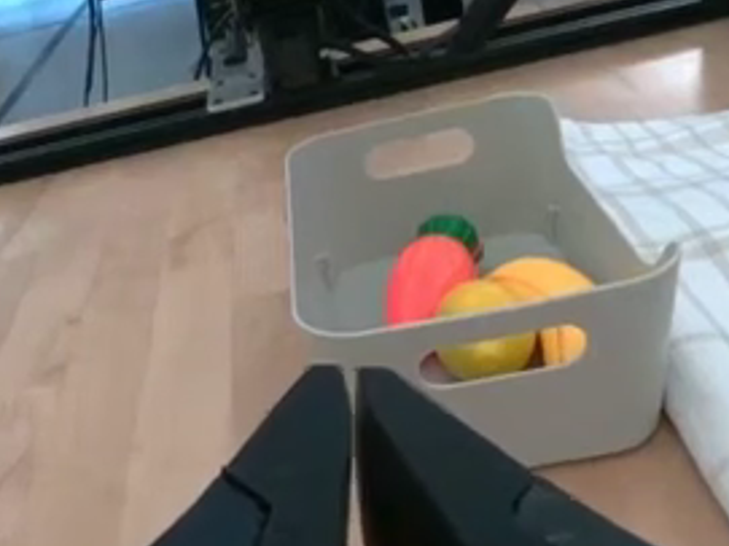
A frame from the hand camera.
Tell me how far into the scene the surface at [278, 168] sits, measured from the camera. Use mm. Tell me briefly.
The camera is 631 mm from the surface at [278, 168].
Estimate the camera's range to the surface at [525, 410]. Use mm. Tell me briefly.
Estimated at 307 mm.
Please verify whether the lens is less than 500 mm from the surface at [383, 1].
no
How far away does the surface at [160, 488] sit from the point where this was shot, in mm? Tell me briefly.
Estimated at 365 mm.
